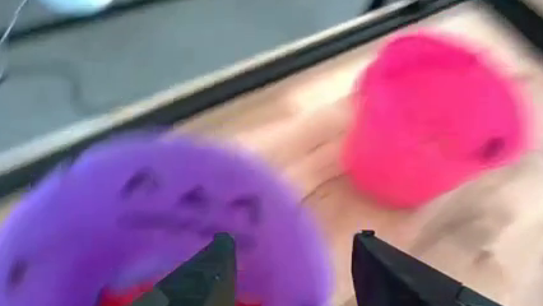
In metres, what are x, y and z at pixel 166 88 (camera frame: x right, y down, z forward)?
(-0.382, -0.232, 1.501)

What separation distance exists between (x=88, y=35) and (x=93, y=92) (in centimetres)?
28.5

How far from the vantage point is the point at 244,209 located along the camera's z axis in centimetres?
28.1

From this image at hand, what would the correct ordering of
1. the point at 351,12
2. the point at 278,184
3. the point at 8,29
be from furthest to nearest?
1. the point at 351,12
2. the point at 8,29
3. the point at 278,184

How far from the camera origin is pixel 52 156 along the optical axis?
35.6cm

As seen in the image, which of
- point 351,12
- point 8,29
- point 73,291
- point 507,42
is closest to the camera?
point 73,291

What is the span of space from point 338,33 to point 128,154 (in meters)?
0.355

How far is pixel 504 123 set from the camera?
1.238 ft

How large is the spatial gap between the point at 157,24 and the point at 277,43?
0.492 m

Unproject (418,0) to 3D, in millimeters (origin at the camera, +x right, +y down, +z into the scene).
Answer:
(201, -208, 584)

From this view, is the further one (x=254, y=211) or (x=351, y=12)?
(x=351, y=12)

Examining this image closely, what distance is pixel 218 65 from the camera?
1.620 metres

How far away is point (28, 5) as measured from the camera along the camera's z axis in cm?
158.1

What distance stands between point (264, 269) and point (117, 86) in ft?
4.352

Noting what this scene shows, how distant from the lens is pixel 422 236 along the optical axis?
406 millimetres

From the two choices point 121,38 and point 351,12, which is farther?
point 351,12

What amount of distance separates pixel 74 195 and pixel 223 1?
1746mm

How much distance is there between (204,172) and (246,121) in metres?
0.172

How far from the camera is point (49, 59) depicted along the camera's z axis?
1.466m

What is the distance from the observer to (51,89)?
1400mm

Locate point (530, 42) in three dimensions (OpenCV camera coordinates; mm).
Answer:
(377, -160, 619)

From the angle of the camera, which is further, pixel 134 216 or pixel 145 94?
pixel 145 94

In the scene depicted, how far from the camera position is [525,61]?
598mm
